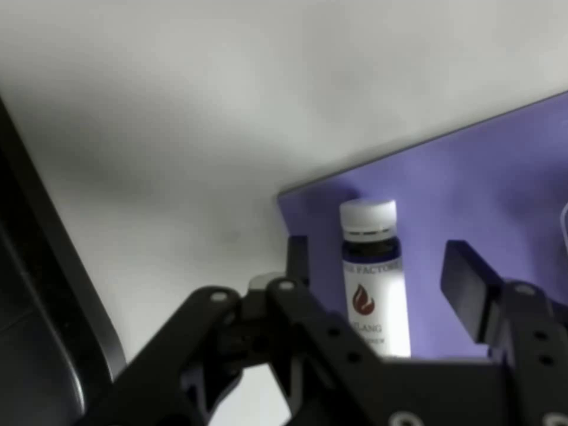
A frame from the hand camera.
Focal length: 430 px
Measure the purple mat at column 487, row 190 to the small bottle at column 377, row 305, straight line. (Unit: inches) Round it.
Approx. 3 in.
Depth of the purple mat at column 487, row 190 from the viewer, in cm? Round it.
Approx. 17 cm.
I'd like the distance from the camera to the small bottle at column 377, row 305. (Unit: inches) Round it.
Approx. 6 in.
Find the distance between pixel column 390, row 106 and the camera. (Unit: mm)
Approx. 171 mm.
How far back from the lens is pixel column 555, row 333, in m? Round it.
Approx. 0.09 m.
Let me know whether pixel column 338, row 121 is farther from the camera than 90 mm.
Yep.
